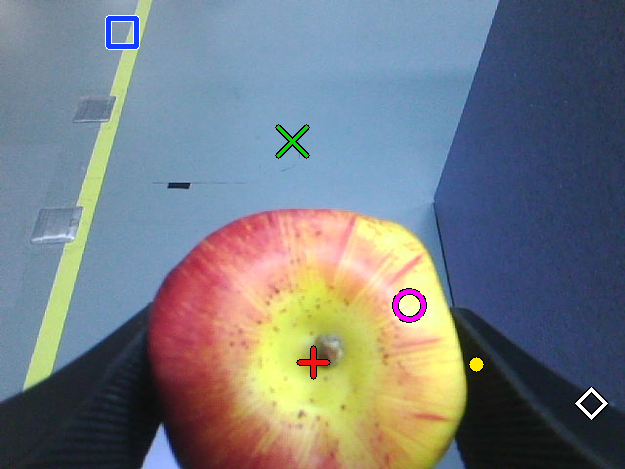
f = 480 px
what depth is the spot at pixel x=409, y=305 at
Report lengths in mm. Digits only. 105
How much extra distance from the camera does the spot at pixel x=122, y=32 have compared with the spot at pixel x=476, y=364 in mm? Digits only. 1672
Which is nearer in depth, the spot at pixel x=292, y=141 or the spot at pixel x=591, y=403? spot at pixel x=591, y=403
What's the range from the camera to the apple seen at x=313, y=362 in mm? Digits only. 101
